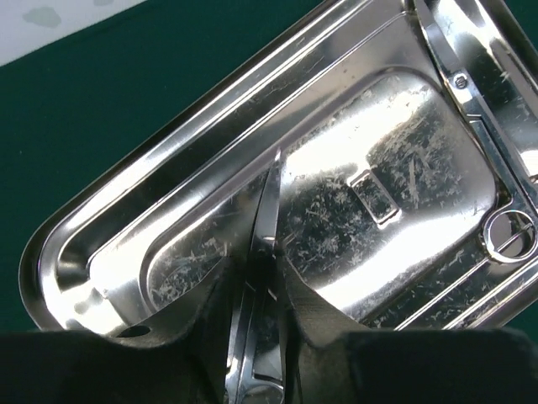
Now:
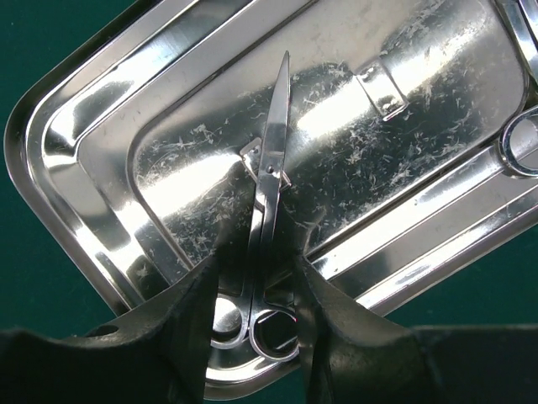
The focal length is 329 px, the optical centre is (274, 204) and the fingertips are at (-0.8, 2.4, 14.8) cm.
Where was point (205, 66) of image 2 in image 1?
[212, 184]
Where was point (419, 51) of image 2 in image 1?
[405, 164]
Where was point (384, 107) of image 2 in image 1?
[378, 213]
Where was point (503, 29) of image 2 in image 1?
[473, 142]
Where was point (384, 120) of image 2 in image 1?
[379, 225]
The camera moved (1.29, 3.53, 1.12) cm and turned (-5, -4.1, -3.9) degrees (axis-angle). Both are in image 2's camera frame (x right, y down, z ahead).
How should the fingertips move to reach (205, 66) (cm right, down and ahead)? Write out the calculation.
Match in image 1: (212, 184)
Lens distortion: small
With the camera's turn undone = (212, 184) rotated by (5, 4.1, 3.9) degrees = (238, 152)
Parallax in y = 152 - 66 = 86 px
Pixels from centre = 152 - 204 = -52 px
Depth = (focal length × move down - pixels from centre × move ahead) / parallax = (329 × 3.53 - (-52) × 1.12) / 86 = (1161.37 - (-58.24)) / 86 = 1219.61 / 86 = 14.2 cm
Right of the camera = (x - centre x) × depth / focal length = (205 - 274) × 14.2 / 329 = -3.0 cm
Down from the camera = (y - centre y) × depth / focal length = (66 - 204) × 14.2 / 329 = -6.0 cm
From the fingertips = (right, down, depth) - fingertips = (-3.0, -6.0, 14.2) - (-0.8, 2.4, 14.8) = (-2.2, -8.4, -0.6) cm
Between the fingers? no
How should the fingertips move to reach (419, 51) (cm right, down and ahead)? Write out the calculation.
Match in image 1: (405, 164)
Lens distortion: small
With the camera's turn undone = (405, 164) rotated by (5, 4.1, 3.9) degrees = (439, 143)
Parallax in y = 143 - 51 = 92 px
Pixels from centre = 143 - 204 = -61 px
Depth = (focal length × move down - pixels from centre × move ahead) / parallax = (329 × 3.53 - (-61) × 1.12) / 92 = (1161.37 - (-68.32)) / 92 = 1229.69 / 92 = 13.4 cm
Right of the camera = (x - centre x) × depth / focal length = (419 - 274) × 13.4 / 329 = 5.9 cm
Down from the camera = (y - centre y) × depth / focal length = (51 - 204) × 13.4 / 329 = -6.2 cm
From the fingertips = (right, down, depth) - fingertips = (5.9, -6.2, 13.4) - (-0.8, 2.4, 14.8) = (6.7, -8.6, -1.4) cm
Between the fingers? no
